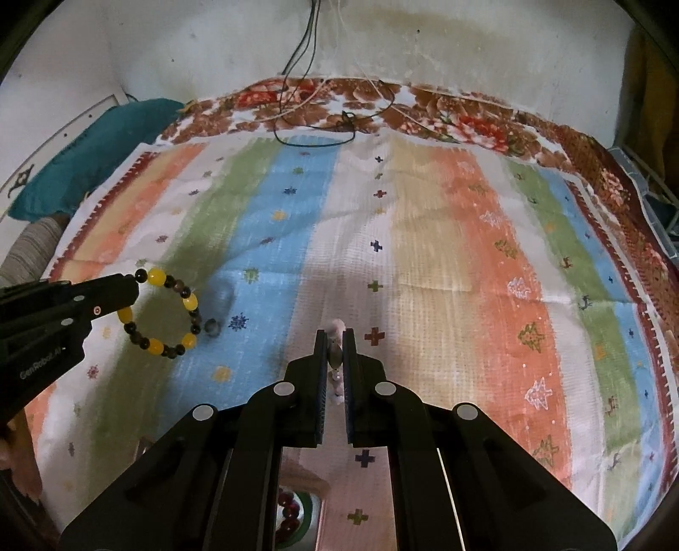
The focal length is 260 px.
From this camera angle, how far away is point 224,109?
0.650 m

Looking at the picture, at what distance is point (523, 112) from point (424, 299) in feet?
2.822

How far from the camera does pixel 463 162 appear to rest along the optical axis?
18.34 inches

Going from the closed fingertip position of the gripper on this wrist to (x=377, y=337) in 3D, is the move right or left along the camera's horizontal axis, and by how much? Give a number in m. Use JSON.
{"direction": "right", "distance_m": 0.036}

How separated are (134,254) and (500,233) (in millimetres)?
570

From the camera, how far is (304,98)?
657 millimetres

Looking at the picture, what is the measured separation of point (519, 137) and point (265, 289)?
2.510ft

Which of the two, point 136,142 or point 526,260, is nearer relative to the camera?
point 526,260

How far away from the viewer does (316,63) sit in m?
0.627

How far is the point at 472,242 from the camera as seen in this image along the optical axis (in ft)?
1.059

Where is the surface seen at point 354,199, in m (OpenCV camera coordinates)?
(0.023, -0.117, 0.380)

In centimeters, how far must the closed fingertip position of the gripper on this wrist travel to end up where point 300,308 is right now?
14.4

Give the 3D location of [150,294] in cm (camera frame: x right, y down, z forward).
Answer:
(-24.8, 2.2, 27.9)

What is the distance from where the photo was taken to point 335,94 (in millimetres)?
654

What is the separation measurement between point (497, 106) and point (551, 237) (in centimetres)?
57.3

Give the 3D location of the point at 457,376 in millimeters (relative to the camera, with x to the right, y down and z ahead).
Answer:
(113, 94, 218)

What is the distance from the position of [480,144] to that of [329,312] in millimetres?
590

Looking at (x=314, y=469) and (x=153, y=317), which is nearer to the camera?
(x=314, y=469)

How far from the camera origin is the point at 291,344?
0.799 feet

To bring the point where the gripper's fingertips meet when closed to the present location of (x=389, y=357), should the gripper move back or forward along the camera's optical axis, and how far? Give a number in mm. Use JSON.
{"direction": "forward", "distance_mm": 102}

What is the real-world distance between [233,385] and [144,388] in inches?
4.24

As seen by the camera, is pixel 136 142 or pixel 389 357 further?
pixel 136 142

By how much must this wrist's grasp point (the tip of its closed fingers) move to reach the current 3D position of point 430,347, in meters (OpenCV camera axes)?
(0.087, 0.032, 0.107)

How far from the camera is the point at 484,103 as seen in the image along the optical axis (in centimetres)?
60.3

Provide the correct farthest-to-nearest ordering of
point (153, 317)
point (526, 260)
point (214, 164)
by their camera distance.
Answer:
point (214, 164)
point (526, 260)
point (153, 317)

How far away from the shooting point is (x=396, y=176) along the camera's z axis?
0.416 meters

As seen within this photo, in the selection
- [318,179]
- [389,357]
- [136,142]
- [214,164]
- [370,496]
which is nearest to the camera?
[370,496]
